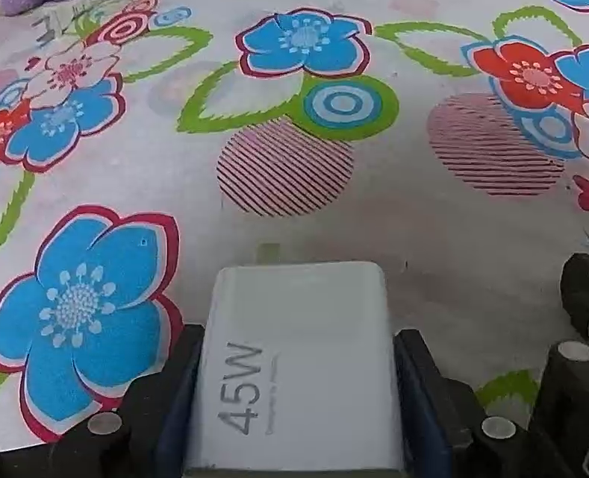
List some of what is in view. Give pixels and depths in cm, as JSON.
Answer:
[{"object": "counter", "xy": [293, 161], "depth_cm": 17.7}]

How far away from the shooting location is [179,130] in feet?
0.650

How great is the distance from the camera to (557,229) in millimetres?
145

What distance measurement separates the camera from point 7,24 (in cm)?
33.8

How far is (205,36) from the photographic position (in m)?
0.250

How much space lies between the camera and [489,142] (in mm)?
173

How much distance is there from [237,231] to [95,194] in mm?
69

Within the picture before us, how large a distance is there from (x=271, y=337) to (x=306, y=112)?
0.398 ft

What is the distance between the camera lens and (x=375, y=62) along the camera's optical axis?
0.215m

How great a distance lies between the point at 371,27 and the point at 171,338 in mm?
198

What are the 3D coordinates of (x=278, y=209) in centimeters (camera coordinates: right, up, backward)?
(-0.6, 1.0, -16.3)

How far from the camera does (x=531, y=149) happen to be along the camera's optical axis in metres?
0.168

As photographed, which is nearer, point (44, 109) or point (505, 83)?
point (505, 83)

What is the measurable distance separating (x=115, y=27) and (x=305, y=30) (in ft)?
0.462

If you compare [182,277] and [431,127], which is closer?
[182,277]

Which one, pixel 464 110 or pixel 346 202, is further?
pixel 464 110

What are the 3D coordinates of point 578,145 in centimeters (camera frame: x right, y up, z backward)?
(12.2, 3.9, -16.8)

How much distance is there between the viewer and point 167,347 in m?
0.135
